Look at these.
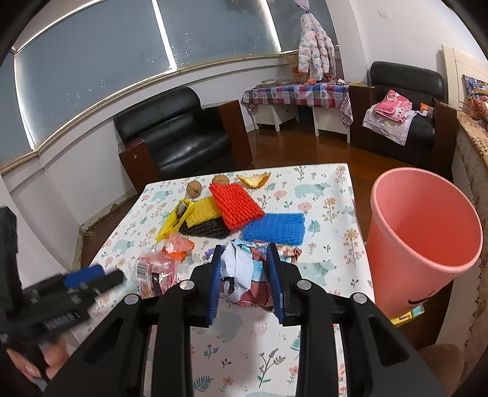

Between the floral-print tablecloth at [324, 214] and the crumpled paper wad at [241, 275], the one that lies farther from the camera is the floral-print tablecloth.
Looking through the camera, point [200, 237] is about three hundred two millimetres away.
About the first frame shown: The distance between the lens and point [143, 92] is one thousand three hundred sixteen millimetres.
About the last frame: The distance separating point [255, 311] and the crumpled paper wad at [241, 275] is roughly one hundred twenty-one millimetres.
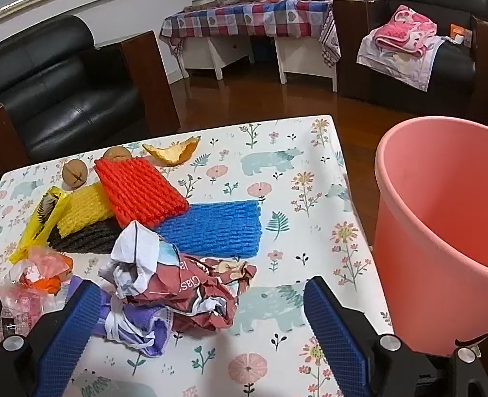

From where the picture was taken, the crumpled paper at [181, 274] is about one hundred fifty millimetres away.
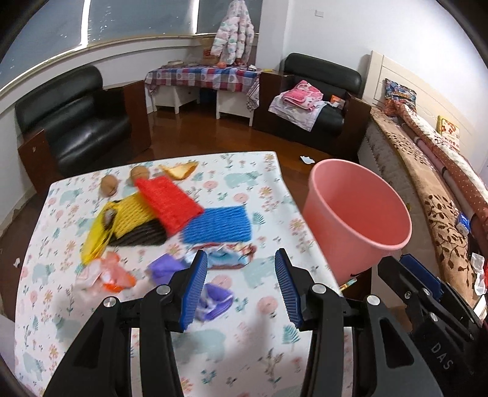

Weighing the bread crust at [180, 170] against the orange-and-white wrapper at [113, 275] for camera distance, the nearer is the orange-and-white wrapper.
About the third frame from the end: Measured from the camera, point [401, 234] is three hundred two millimetres away.
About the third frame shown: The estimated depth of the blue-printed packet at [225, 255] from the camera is two hundred five millimetres.
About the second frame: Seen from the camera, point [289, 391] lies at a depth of one hundred forty-four millimetres.
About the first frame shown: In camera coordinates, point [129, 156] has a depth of nine hundred thirteen millimetres.
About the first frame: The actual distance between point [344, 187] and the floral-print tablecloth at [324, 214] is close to seventy-two millimetres.
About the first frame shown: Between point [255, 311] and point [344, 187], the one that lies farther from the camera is point [344, 187].
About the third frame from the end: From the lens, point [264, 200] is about three hundred thirty-five millimetres away.
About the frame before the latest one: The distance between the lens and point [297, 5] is one thousand three hundred forty-three millimetres.
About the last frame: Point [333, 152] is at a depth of one thousand three hundred seventy-five millimetres.
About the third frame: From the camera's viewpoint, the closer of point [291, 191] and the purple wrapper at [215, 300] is the purple wrapper at [215, 300].
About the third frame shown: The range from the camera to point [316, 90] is one thousand three hundred nine millimetres.
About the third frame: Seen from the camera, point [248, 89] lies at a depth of one thousand three hundred sixty-four millimetres.
